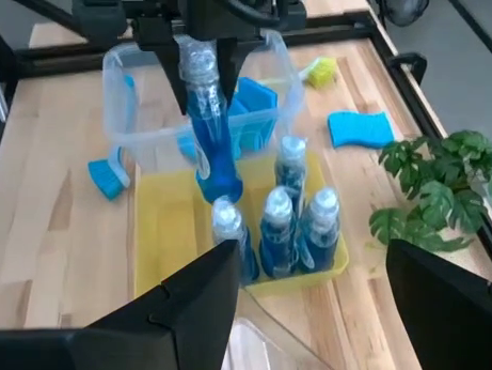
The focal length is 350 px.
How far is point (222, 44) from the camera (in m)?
0.302
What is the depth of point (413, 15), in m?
2.067
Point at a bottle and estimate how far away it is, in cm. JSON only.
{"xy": [318, 224], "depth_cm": 35.9}
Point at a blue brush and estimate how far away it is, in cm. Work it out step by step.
Location: (110, 176)
Edge pixels: (103, 159), (122, 189)
Apparent size = sqrt((122 - 103)^2 + (189 - 159)^2) = 36 px
True size ≈ 5.7 cm
Distance from the camera = focal length * true size / apparent size = 350 * 5.7 / 36 = 55.4 cm
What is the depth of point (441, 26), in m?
2.231
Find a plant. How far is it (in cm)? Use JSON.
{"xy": [465, 164], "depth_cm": 44.2}
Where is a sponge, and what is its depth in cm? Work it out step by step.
Location: (363, 129)
Edge pixels: (328, 128), (391, 130)
Apparent size = sqrt((391 - 328)^2 + (130 - 128)^2) = 63 px
True size ≈ 10.8 cm
Distance from the camera = focal length * true size / apparent size = 350 * 10.8 / 63 = 60.0 cm
